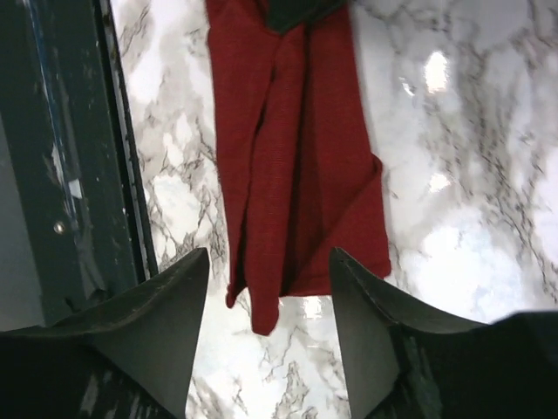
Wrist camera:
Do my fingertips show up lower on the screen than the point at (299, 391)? No.
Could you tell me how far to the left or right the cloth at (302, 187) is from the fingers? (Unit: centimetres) Right by 2.1 centimetres.
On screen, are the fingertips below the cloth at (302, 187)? Yes.
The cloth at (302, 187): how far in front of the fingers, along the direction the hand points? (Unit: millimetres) 80 millimetres.
